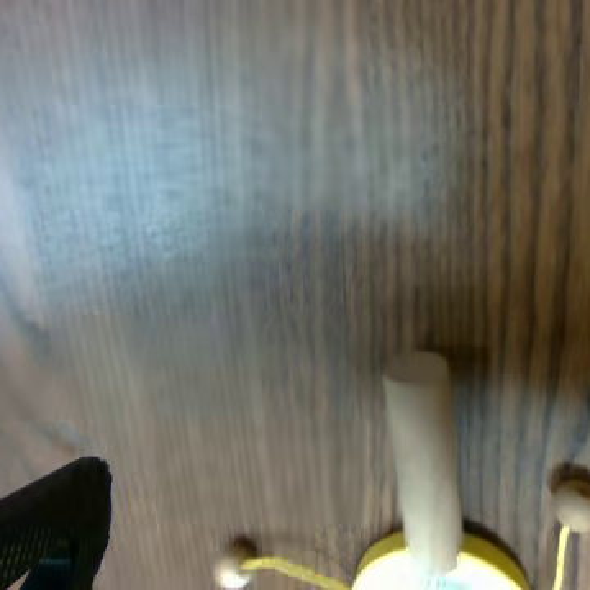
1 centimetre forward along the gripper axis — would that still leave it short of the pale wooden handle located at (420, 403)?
yes
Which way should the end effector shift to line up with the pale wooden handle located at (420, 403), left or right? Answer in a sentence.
Relative to my fingers, the pale wooden handle located at (420, 403) is on my right.
